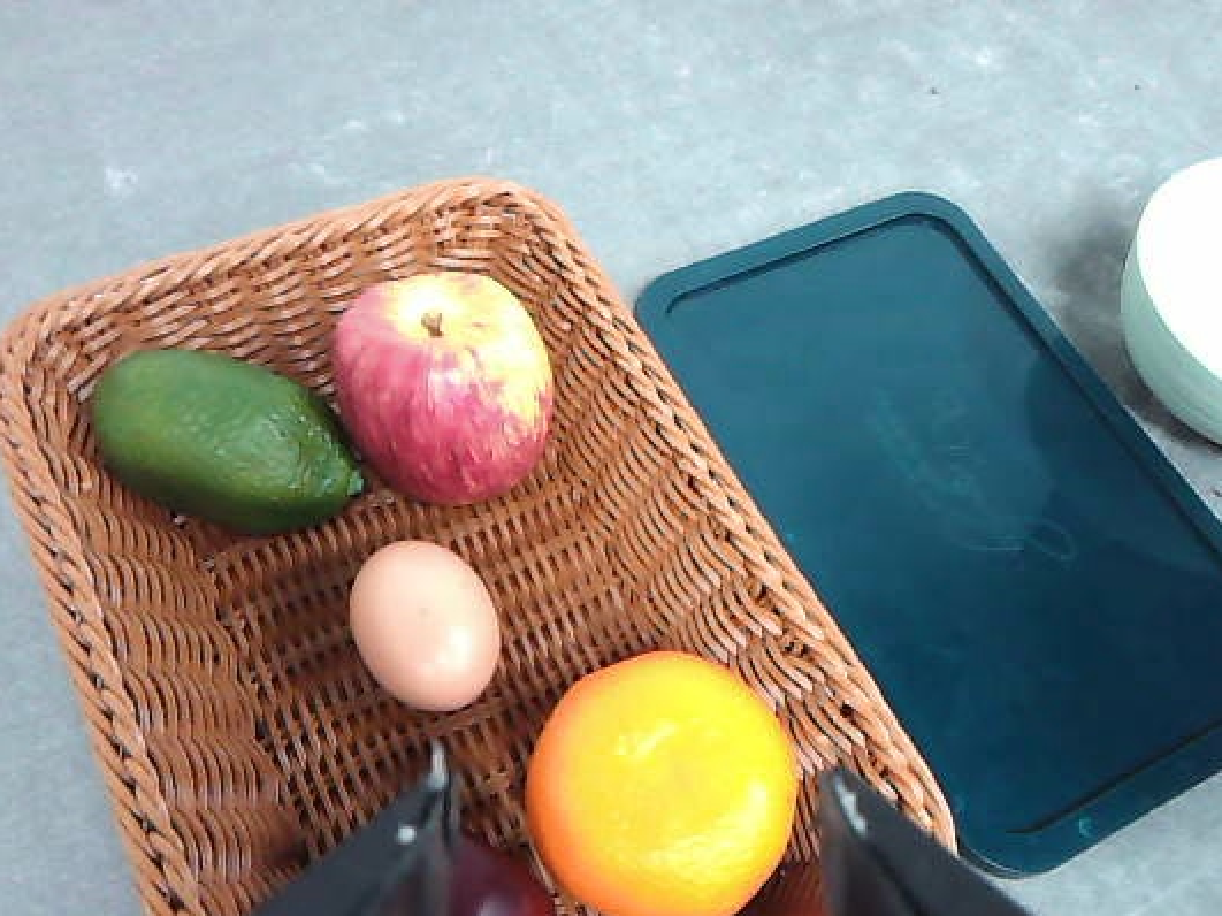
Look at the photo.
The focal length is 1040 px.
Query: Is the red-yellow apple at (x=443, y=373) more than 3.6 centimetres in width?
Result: yes
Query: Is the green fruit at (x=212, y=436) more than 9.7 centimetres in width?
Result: no
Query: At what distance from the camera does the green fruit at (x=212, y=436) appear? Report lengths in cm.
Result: 32.4 centimetres
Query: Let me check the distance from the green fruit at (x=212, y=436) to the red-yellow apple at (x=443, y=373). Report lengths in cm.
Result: 7.4 centimetres
